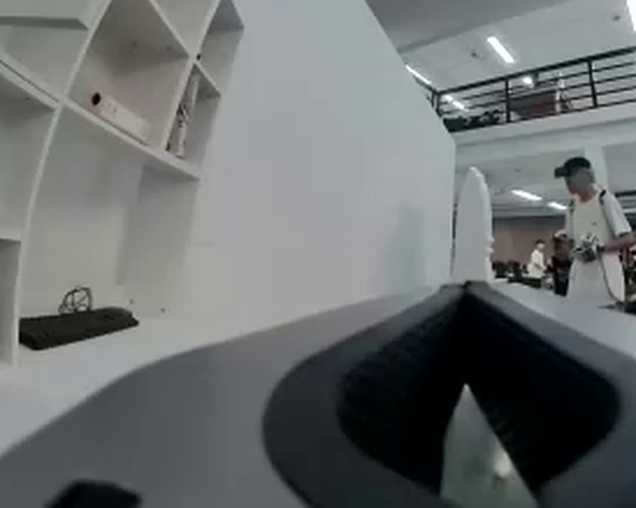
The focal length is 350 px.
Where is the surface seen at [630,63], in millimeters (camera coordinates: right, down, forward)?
(3885, -2203, 2783)

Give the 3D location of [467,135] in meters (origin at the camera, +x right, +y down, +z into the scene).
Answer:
(2.020, -1.575, 4.385)

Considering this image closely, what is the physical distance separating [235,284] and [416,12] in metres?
5.963

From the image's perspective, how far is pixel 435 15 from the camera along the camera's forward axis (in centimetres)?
488.4

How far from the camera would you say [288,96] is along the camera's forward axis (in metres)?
1.551

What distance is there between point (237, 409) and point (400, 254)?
225.9 cm

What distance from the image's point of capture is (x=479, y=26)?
449.4cm

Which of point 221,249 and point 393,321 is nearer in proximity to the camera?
point 393,321

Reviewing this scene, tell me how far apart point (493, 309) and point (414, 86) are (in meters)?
2.622

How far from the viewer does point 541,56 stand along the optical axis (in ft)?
16.320

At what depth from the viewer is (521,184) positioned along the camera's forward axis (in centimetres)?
558.6

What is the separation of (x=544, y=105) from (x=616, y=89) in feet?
3.339

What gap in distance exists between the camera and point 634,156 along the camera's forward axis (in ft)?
10.482

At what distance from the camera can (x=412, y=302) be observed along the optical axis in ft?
0.340

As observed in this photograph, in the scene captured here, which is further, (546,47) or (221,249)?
(546,47)

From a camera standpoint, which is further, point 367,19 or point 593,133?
point 593,133

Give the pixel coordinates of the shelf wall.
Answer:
(63, 105)

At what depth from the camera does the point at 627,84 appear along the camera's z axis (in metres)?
2.859
